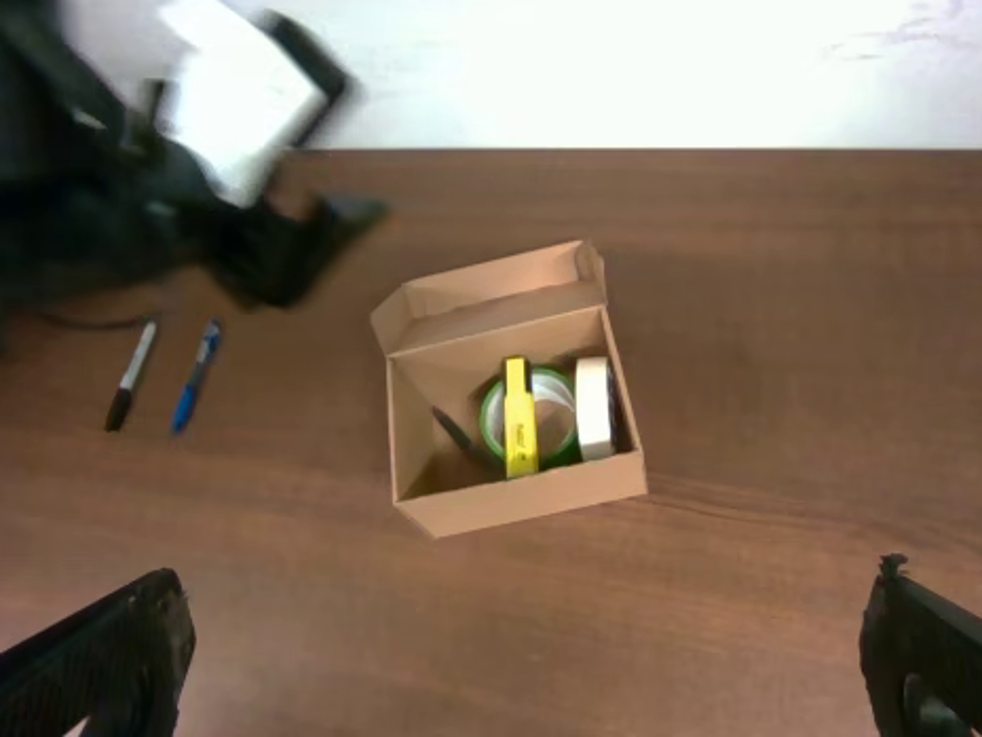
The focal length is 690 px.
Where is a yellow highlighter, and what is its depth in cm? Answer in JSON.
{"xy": [522, 429], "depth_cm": 56.8}
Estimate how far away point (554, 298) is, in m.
0.647
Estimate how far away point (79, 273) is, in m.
0.267
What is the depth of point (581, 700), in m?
0.518
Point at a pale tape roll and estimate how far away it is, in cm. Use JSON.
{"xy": [592, 368], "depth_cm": 56.3}
